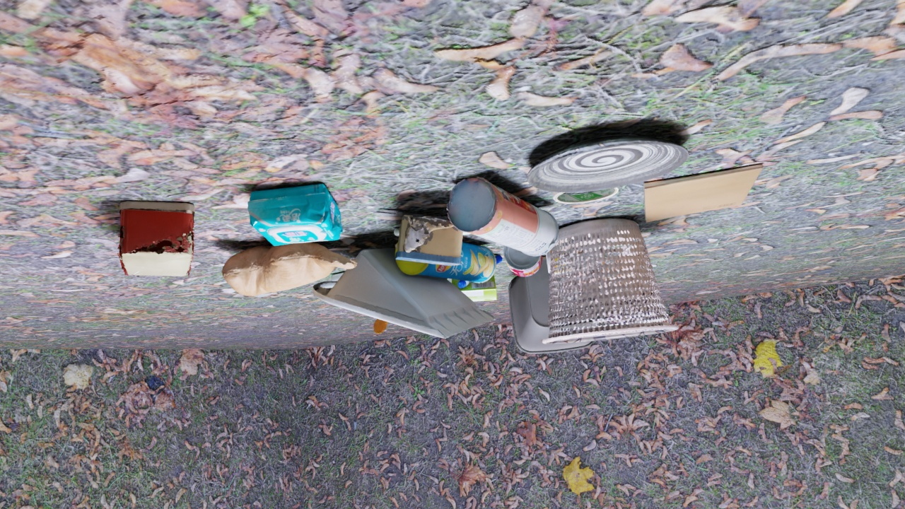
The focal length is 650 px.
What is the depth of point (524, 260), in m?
1.13
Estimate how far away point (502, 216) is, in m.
0.83
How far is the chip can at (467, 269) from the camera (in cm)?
111.0
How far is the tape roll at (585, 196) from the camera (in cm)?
86.1
